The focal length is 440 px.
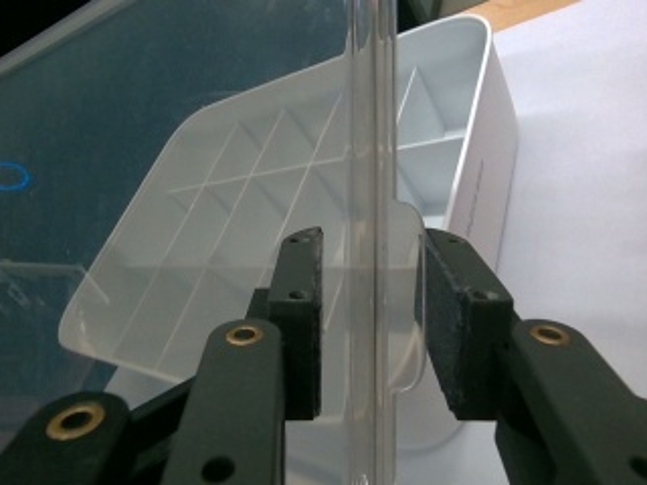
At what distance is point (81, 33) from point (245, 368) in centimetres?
22.4

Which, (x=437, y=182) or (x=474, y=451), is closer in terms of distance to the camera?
(x=474, y=451)

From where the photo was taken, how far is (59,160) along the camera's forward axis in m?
0.231

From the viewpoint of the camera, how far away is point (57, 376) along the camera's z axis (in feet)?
0.805

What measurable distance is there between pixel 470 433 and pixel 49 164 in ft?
0.824

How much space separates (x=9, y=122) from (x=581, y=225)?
316mm

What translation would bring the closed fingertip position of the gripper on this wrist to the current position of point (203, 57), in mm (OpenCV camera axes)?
(-62, -84, 72)

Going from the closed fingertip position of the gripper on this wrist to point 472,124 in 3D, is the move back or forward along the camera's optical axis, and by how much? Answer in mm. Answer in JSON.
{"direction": "forward", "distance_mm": 88}

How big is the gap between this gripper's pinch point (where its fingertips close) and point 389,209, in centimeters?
2.7

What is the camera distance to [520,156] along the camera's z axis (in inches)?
10.72

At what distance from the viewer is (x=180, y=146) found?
19.8 centimetres

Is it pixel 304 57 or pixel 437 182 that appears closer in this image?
pixel 304 57

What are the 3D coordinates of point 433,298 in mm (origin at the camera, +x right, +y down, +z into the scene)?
(22, 11, 86)

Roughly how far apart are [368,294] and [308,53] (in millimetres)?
111

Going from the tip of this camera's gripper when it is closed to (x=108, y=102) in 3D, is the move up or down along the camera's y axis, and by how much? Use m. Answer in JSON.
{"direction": "up", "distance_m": 0.074}

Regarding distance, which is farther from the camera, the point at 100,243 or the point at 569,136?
the point at 569,136

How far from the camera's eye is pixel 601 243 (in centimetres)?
21.4

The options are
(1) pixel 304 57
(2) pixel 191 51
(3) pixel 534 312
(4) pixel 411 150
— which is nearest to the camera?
(1) pixel 304 57

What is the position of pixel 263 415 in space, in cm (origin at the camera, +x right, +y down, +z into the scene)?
(-0.7, 2.1, 5.4)

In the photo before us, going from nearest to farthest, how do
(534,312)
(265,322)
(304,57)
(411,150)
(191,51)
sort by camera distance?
(265,322)
(304,57)
(191,51)
(534,312)
(411,150)

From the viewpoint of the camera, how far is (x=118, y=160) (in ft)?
0.704

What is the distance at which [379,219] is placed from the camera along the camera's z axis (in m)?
0.086

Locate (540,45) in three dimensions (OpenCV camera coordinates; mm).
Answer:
(161, -146, 318)

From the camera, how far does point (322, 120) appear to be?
16.3 centimetres

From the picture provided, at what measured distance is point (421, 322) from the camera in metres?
0.091

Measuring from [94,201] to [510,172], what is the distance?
23.3 cm

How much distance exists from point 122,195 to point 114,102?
1.75 inches
